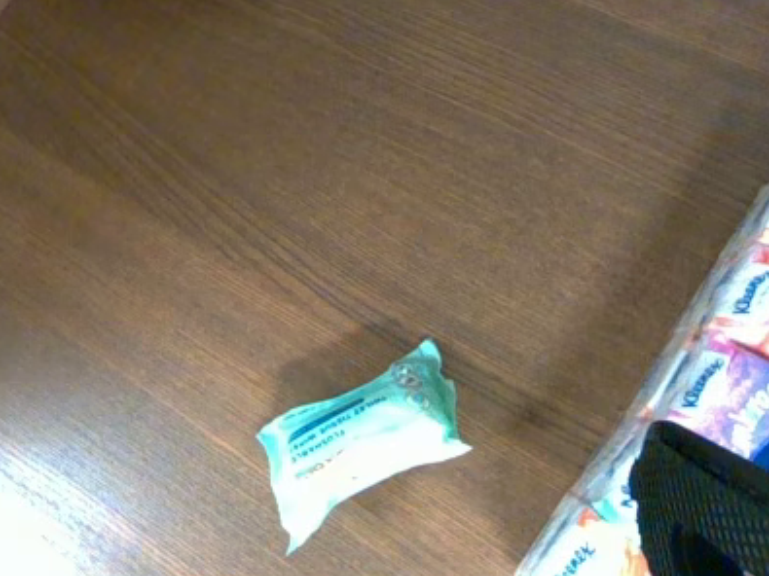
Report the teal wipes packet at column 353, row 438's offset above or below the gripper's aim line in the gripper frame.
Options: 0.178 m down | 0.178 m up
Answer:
0.178 m down
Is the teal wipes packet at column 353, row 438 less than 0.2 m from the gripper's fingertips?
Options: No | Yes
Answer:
No
